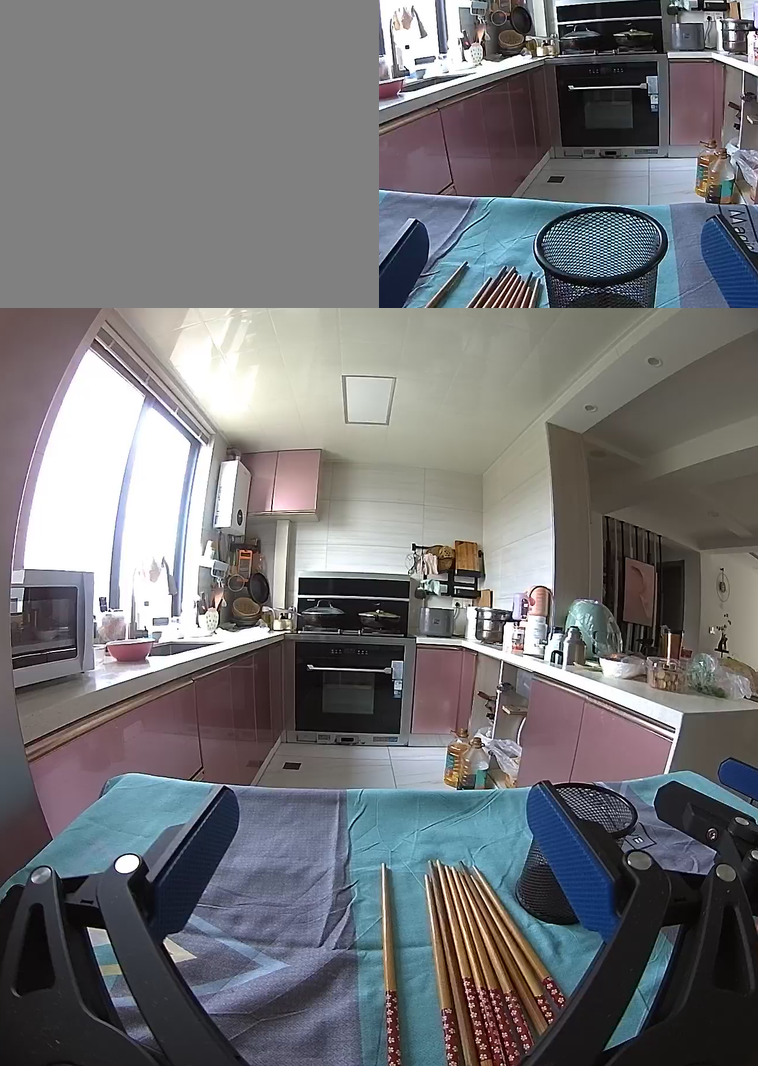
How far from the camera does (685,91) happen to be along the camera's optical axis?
2.297 m

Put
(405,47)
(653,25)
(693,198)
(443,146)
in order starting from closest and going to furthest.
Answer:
(443,146) → (405,47) → (693,198) → (653,25)

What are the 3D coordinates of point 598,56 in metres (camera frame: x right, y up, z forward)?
(0.220, 0.702, 2.338)

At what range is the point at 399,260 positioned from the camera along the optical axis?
0.283 feet

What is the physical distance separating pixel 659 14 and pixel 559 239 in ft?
8.792

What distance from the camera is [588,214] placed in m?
0.255

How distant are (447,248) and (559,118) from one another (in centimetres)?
224.0

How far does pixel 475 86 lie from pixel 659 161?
1.531 meters

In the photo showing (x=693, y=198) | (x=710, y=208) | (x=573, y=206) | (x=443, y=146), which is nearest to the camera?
(x=710, y=208)

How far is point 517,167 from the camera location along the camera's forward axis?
6.578 feet

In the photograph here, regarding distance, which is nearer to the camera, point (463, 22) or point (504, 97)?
point (504, 97)

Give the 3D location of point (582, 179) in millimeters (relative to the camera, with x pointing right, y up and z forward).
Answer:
(98, -170, 2287)

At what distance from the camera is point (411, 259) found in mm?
93

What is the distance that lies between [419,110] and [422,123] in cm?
4.8

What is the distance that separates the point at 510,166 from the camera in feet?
6.228

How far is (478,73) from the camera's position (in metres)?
1.623

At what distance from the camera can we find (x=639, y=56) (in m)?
2.271

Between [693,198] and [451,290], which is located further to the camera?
[693,198]

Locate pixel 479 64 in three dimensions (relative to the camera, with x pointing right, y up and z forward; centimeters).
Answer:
(-65.3, 64.7, 233.4)

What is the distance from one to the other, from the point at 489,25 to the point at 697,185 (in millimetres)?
2026

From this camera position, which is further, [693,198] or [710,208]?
[693,198]

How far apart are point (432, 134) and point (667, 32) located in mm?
2148

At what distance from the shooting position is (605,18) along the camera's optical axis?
8.449ft
